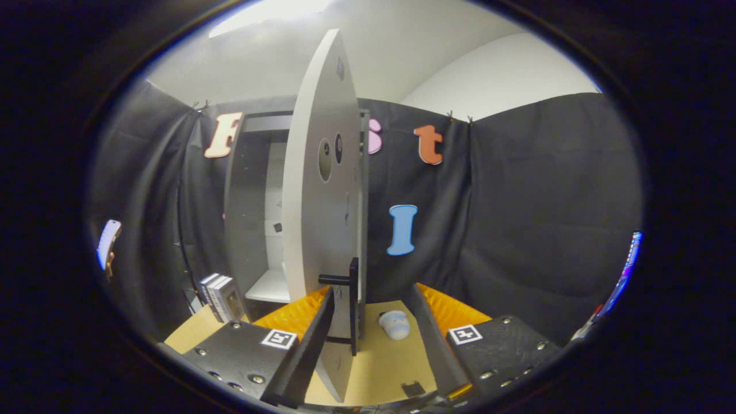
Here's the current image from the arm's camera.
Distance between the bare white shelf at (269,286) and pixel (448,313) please 24.4 inches
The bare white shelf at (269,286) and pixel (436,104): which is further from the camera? pixel (436,104)
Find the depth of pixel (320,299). 5.0 inches
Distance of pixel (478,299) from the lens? 35.2 inches
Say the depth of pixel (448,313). 3.8 inches
